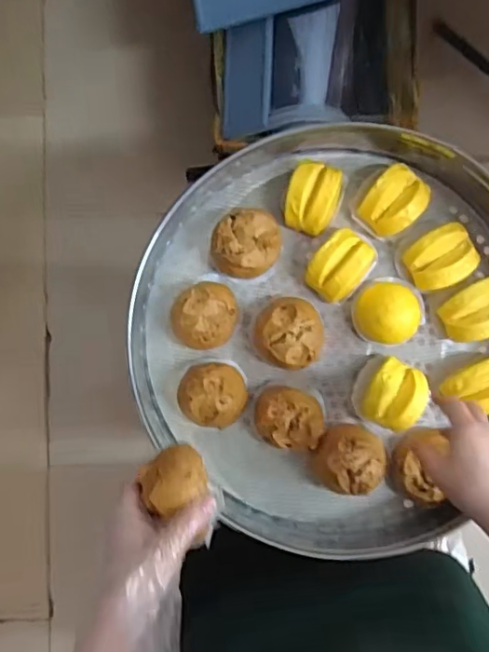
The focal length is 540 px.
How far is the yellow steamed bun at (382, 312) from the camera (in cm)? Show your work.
Endpoints: (351, 312), (422, 312)
Real size ≈ 9.1 cm
Size in the image = 422 - 351 = 71 px
Distance = focal length × real size / size in the image = 540 × 9.1 / 71 = 69.2 cm
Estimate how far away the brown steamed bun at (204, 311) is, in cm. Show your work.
Endpoints: (169, 314), (238, 314)
Real size ≈ 9.0 cm
Size in the image = 238 - 169 = 69 px
Distance = focal length × real size / size in the image = 540 × 9.0 / 69 = 70.4 cm
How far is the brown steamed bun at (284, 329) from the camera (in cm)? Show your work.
Endpoints: (288, 296), (288, 369)
Real size ≈ 9.4 cm
Size in the image = 369 - 296 = 73 px
Distance = focal length × real size / size in the image = 540 × 9.4 / 73 = 69.5 cm
